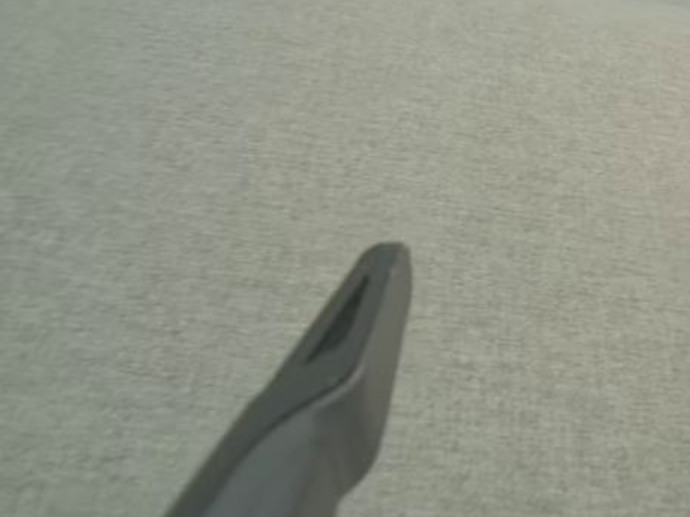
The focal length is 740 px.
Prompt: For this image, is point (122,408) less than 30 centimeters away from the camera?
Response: Yes

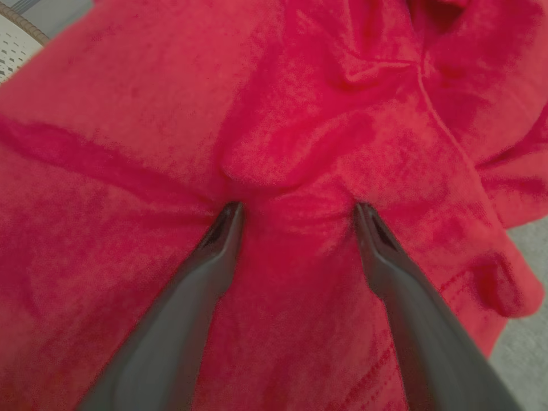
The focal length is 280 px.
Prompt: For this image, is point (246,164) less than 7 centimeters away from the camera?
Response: No

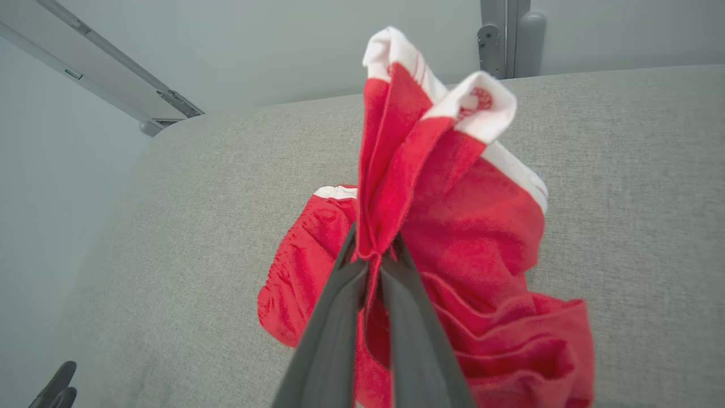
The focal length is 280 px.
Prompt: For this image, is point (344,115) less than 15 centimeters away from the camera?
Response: No

